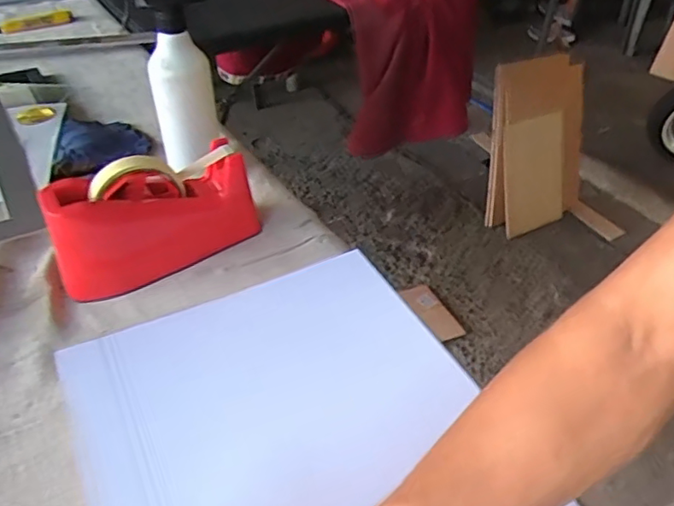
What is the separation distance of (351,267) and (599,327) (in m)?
0.31

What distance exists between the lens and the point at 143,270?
57.9cm

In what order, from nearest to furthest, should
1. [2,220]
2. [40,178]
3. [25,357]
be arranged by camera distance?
[25,357], [2,220], [40,178]

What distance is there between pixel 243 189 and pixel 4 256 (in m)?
0.26

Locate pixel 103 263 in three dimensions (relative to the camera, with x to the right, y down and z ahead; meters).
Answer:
(-0.226, 0.010, 0.553)

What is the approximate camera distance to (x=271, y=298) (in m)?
0.56

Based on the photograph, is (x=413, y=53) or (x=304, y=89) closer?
(x=413, y=53)

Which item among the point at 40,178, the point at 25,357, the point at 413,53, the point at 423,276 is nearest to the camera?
the point at 25,357

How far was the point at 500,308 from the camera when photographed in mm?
1617

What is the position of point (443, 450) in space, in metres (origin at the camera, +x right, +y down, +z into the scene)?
(0.061, 0.112, 0.323)

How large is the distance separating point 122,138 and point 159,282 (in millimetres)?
292

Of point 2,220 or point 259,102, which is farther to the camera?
point 259,102

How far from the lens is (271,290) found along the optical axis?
57.4 centimetres

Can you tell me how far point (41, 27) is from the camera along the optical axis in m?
1.11

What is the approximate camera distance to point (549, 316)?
5.218 ft

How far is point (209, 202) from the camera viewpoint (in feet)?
1.97

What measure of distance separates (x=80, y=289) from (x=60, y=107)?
1.312 ft

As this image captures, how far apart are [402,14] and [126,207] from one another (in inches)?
37.17

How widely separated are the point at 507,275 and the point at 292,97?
1476mm

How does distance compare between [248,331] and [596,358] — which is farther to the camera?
[248,331]

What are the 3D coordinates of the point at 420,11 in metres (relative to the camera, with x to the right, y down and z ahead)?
(0.191, -0.551, 1.301)

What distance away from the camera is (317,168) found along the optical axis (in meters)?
2.20

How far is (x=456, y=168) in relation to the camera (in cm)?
226.4
